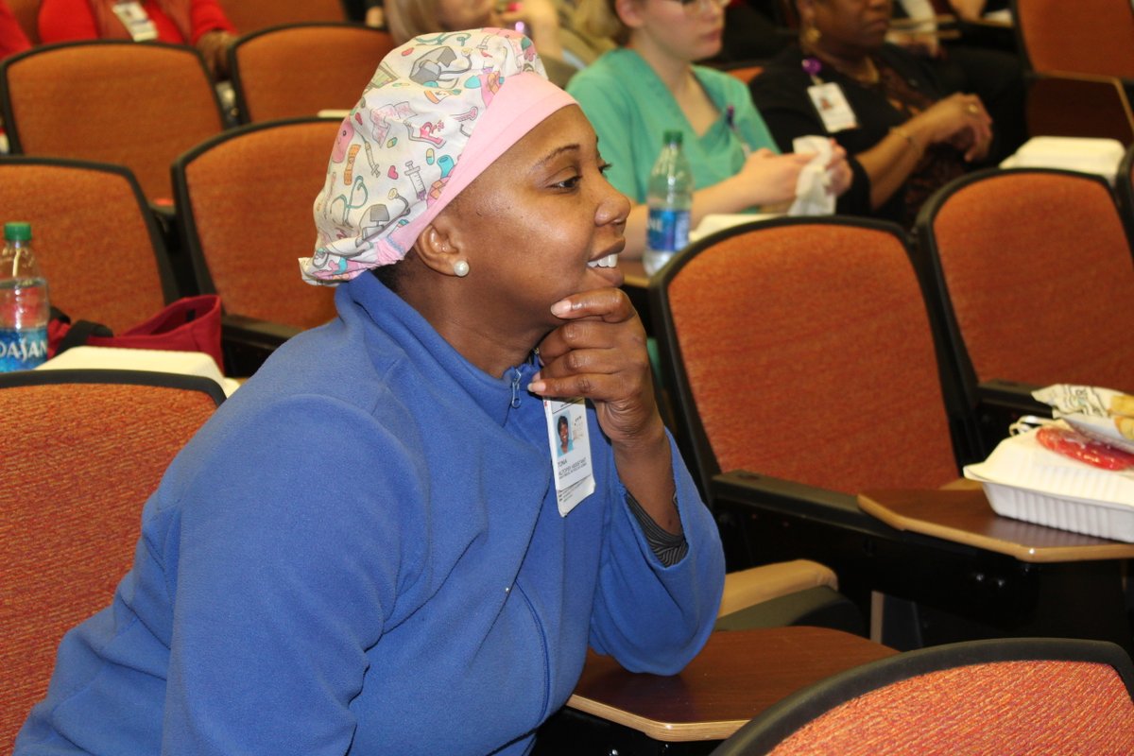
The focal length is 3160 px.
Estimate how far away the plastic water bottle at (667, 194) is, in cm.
424.6
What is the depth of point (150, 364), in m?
3.329
